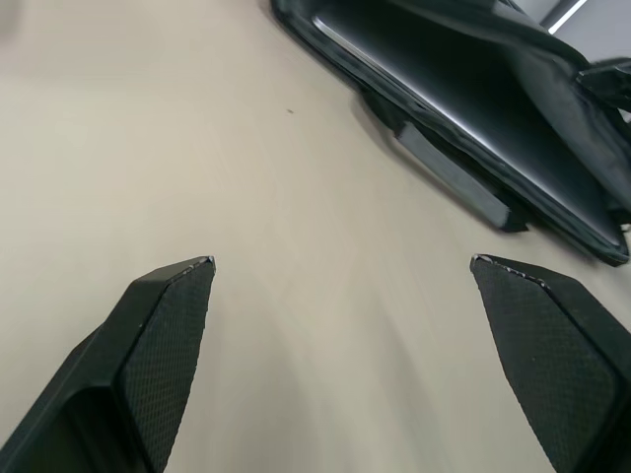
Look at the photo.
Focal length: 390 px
What's the 3D distance the spot at (423, 426) to the spot at (364, 361)?
Answer: 3.1cm
distance camera the spot at (595, 366)
Answer: 6.0cm
Determine whether the spot at (319, 277) is positioned at a distance of less than 7cm from the camera.
Answer: no
Depth-wise, which is further back, the spot at (134, 402) or the spot at (594, 222)?
Answer: the spot at (594, 222)
Quick one: depth of the spot at (423, 426)?
Answer: 13.8cm
Compute the depth of the spot at (505, 347) in camera coordinates.
Answer: 8.7cm
